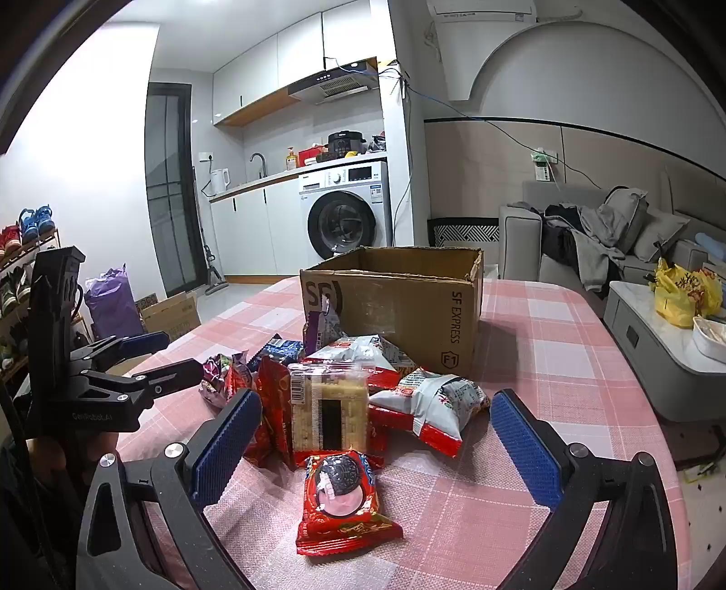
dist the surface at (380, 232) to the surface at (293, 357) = 153 cm
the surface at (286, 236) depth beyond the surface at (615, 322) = 136 cm
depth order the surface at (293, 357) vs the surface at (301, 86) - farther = the surface at (301, 86)
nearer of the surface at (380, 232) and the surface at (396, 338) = the surface at (396, 338)
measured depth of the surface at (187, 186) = 196 cm
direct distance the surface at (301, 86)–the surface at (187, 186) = 137 cm
